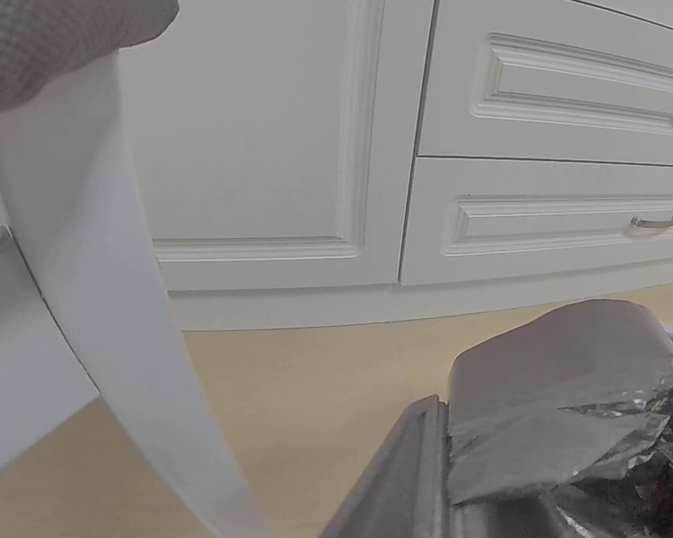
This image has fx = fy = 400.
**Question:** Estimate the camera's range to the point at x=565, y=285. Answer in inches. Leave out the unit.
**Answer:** 22

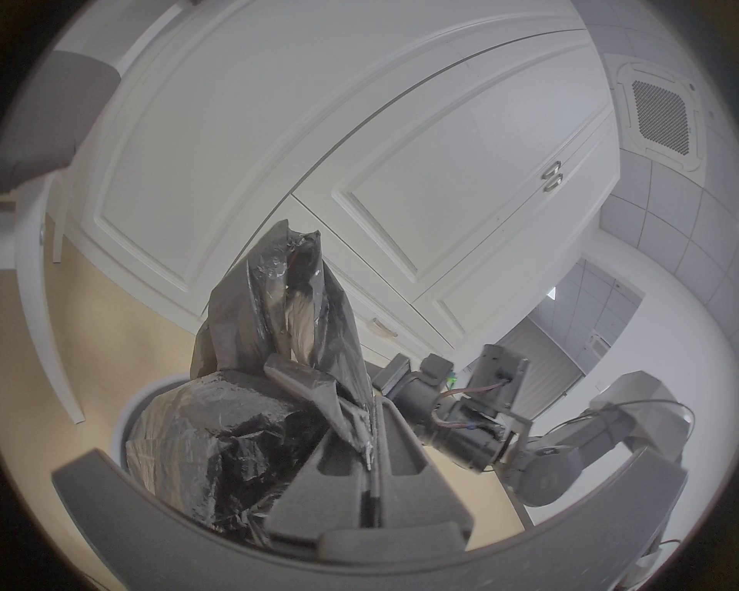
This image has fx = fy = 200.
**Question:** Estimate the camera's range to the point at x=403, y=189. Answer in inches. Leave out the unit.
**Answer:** 14

